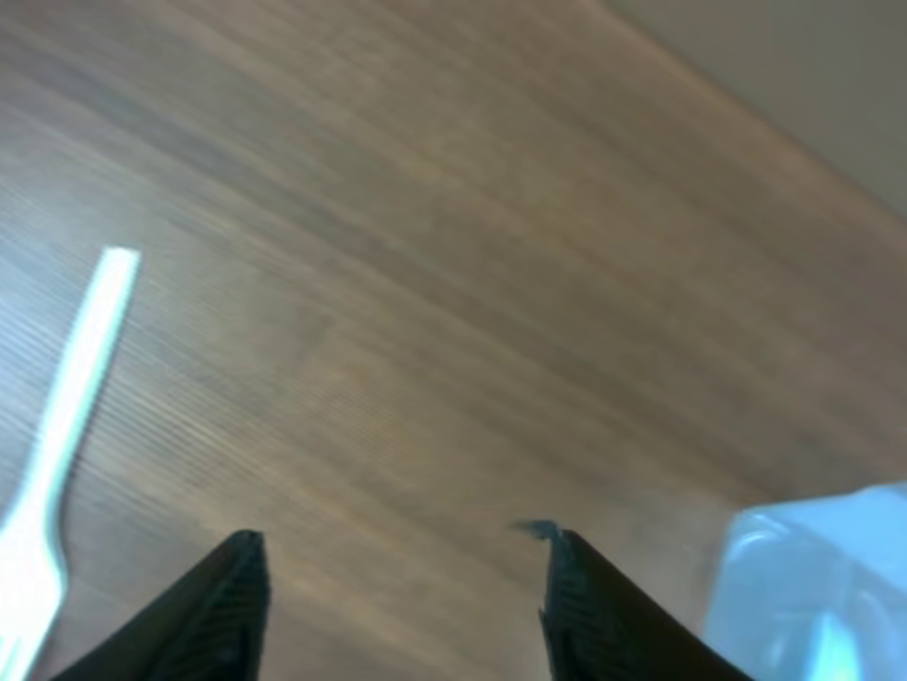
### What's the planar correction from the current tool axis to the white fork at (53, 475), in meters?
The gripper should go 0.124 meters left and 0.063 meters down.

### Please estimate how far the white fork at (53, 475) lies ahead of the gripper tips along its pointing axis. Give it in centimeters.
Estimated 9.9 centimeters.

